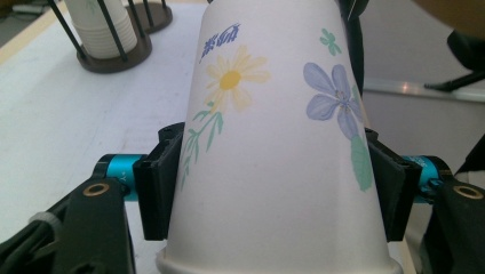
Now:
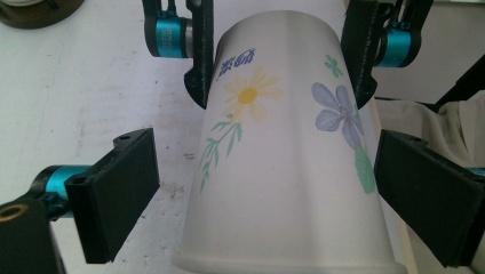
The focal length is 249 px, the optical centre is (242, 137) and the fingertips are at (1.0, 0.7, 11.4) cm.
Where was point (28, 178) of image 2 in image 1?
[72, 176]
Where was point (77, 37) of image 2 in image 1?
[135, 80]
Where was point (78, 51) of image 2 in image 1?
[134, 90]
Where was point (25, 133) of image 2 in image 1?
[79, 142]
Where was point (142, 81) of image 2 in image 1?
[177, 115]
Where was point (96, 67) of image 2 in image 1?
[145, 102]
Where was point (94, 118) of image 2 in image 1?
[135, 137]
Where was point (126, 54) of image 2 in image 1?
[170, 94]
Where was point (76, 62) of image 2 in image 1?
[130, 97]
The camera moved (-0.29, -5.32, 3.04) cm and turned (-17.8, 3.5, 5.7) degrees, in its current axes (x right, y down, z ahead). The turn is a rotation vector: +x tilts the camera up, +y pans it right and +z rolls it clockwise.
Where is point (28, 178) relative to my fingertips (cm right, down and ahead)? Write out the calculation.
Match in image 1: (72, 176)
Lens distortion: small
Without the rotation = (72, 176) rotated by (17.8, -3.5, -5.7) degrees = (52, 116)
Parallax in y = 116 - 178 = -62 px
Pixels from centre = 116 - 137 = -21 px
Depth = (focal length * move down - pixels from centre * move ahead) / parallax = (249 * (-5.32) - (-21) * 3.04) / (-62) = (-1324.68 - (-63.84)) / (-62) = -1260.84 / (-62) = 20.3 cm
Right of the camera ~ -17.7 cm
Down from the camera ~ 3.4 cm
Offset = (right, down, depth) - fingertips = (-17.7, 3.4, 20.3) - (1.0, 0.7, 11.4) = (-18.7, 2.7, 8.9) cm
Between the fingers? no
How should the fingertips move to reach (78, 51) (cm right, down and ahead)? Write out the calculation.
Match in image 1: (134, 90)
Lens distortion: small
Without the rotation = (134, 90) rotated by (17.8, -3.5, -5.7) degrees = (93, 13)
Parallax in y = 13 - 51 = -38 px
Pixels from centre = 13 - 137 = -124 px
Depth = (focal length * move down - pixels from centre * move ahead) / parallax = (249 * (-5.32) - (-124) * 3.04) / (-38) = (-1324.68 - (-376.96)) / (-38) = -947.72 / (-38) = 24.9 cm
Right of the camera ~ -16.7 cm
Down from the camera ~ -8.6 cm
Offset = (right, down, depth) - fingertips = (-16.7, -8.6, 24.9) - (1.0, 0.7, 11.4) = (-17.7, -9.3, 13.5) cm
Between the fingers? no
